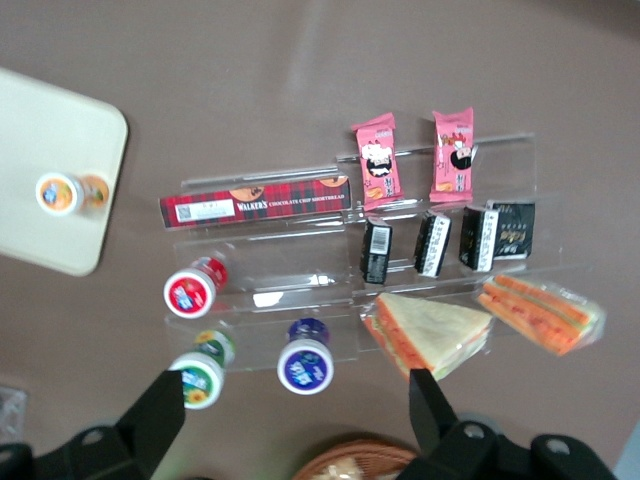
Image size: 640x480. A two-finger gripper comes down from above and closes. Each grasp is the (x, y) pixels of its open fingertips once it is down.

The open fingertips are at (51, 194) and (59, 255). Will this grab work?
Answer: No

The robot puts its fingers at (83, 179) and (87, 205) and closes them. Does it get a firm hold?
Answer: No

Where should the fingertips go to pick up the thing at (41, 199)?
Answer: [[65, 166], [75, 219]]

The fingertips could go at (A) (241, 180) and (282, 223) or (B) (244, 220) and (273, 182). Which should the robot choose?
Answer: A

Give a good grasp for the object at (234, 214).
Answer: [[255, 177], [262, 225]]

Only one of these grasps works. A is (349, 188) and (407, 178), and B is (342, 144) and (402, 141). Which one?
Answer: B

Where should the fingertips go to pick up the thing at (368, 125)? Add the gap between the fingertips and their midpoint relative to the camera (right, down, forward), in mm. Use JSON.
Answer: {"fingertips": [[351, 155], [395, 141]], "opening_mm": 65, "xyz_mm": [69, -129, 540]}

